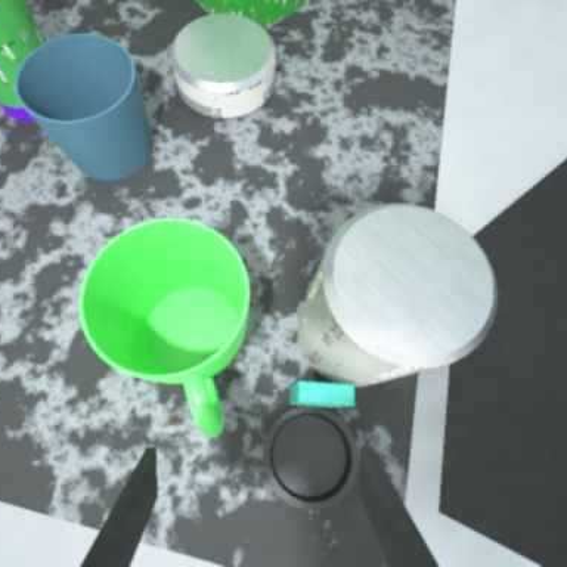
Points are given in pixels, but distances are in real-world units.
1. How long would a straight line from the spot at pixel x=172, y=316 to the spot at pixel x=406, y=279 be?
~16.1 centimeters
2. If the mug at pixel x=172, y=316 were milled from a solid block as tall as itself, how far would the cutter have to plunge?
~8.3 centimeters
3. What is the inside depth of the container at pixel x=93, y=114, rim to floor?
~6.4 centimeters
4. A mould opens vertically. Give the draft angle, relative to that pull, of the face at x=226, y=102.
~0 deg
